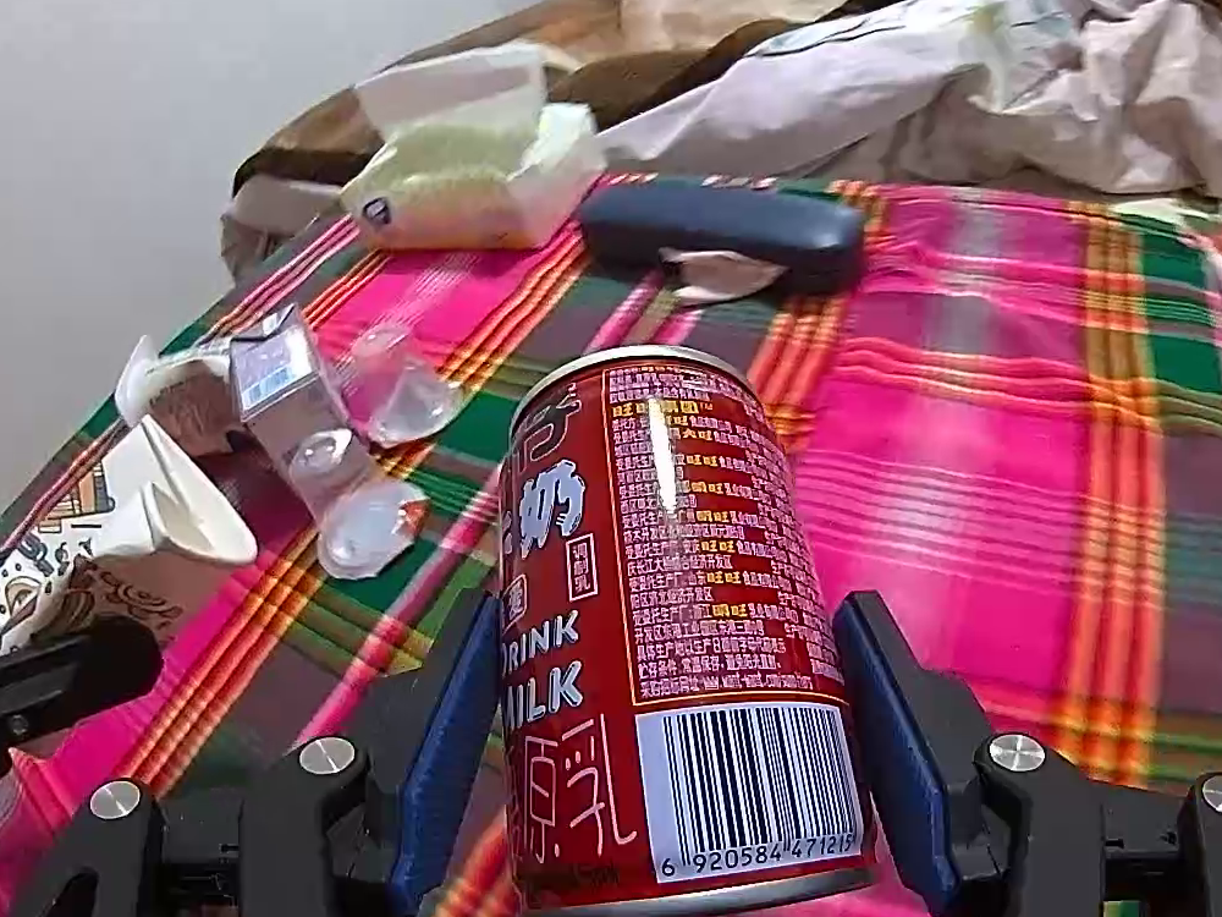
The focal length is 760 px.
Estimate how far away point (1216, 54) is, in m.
0.487
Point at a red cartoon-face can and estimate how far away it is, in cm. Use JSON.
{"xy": [675, 707], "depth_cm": 8.2}
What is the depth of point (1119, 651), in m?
0.174
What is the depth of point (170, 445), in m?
0.168
